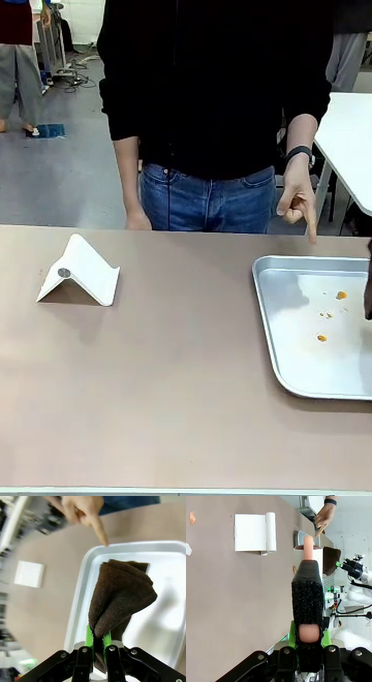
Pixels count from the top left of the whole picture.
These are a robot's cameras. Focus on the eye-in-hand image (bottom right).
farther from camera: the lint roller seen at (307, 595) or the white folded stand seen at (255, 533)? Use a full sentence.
Looking at the lint roller seen at (307, 595) and the white folded stand seen at (255, 533), the one further back is the white folded stand.

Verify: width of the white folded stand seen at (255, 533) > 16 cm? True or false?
False.

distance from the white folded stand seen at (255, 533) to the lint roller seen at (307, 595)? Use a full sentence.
Taking depth into account, the white folded stand seen at (255, 533) and the lint roller seen at (307, 595) are 0.397 m apart.

